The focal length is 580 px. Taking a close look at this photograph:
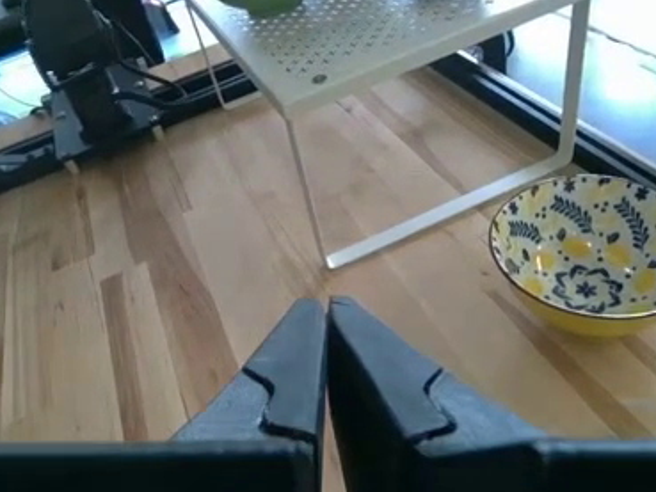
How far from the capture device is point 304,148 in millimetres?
586

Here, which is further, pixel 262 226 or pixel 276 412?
pixel 262 226

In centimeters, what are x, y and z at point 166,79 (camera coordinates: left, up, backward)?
(21.2, 21.9, -73.1)

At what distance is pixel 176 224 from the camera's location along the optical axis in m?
0.533

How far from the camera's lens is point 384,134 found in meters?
0.578

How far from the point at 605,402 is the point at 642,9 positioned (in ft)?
8.262

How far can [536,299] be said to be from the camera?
33.9cm

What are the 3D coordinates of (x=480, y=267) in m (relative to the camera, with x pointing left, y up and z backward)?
(-0.110, -0.015, -0.434)

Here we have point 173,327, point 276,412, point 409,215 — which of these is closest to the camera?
point 276,412

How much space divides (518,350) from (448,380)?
32.6 cm

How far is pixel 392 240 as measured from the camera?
46.8 centimetres

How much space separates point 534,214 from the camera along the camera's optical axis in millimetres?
406

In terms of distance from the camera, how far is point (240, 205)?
0.538 meters

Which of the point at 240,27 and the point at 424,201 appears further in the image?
the point at 424,201

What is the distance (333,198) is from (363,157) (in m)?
0.063

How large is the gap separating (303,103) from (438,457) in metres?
0.318

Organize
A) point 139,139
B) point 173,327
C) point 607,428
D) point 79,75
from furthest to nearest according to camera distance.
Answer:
point 139,139 > point 79,75 > point 173,327 > point 607,428

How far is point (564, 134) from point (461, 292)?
0.171 metres

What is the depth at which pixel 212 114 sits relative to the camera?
67.3 cm

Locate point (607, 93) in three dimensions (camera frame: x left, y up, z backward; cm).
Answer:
(-93.3, 51.8, -201.1)

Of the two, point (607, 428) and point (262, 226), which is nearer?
point (607, 428)

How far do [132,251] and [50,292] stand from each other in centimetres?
8.0

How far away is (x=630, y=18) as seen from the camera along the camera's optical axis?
2343mm
